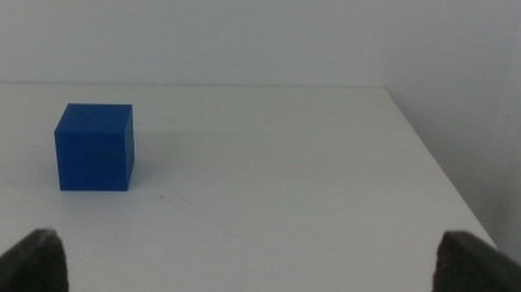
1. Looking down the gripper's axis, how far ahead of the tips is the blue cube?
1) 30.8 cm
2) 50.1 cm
1
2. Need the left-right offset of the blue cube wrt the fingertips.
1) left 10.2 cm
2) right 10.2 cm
1
